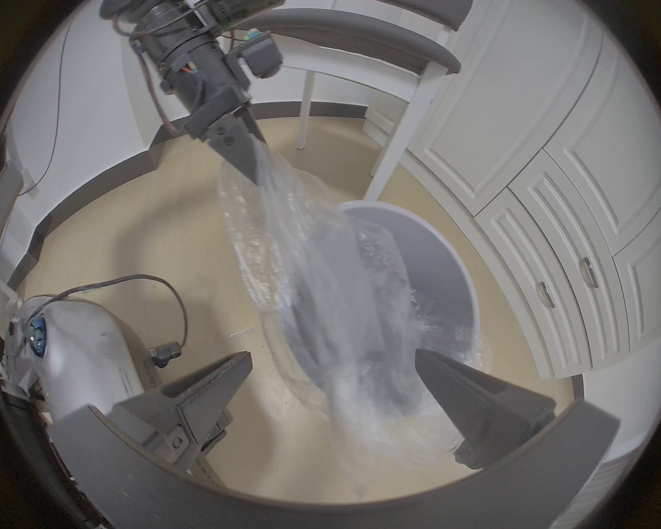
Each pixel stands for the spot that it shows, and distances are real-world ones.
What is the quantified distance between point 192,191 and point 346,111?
41.41 inches

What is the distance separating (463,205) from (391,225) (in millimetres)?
614

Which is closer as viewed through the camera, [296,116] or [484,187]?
[484,187]

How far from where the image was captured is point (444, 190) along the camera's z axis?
2.107 feet

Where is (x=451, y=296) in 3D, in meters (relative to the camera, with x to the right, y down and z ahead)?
(0.154, 0.039, 0.199)

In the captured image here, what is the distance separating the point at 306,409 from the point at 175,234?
51.9 centimetres

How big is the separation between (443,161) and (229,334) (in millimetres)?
908

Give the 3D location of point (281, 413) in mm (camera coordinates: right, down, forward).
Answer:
(-91, 277, 267)

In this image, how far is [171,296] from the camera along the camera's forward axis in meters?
0.311

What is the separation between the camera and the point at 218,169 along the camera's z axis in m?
0.515

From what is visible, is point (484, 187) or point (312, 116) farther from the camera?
point (312, 116)

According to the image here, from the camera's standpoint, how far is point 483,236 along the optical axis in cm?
56.3

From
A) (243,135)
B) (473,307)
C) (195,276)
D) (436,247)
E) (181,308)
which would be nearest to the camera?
(243,135)

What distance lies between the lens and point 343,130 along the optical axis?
0.849m

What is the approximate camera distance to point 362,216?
8.33 inches

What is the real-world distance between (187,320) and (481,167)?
968mm

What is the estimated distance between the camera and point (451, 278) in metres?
0.202

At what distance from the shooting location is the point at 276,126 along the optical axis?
746mm

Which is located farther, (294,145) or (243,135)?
(294,145)

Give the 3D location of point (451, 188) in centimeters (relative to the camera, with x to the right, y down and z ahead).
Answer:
(49.4, -31.2, 60.6)

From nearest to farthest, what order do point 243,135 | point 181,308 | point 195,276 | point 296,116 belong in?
point 243,135, point 181,308, point 195,276, point 296,116

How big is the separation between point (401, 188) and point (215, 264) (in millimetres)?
709

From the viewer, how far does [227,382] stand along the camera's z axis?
6.4 centimetres
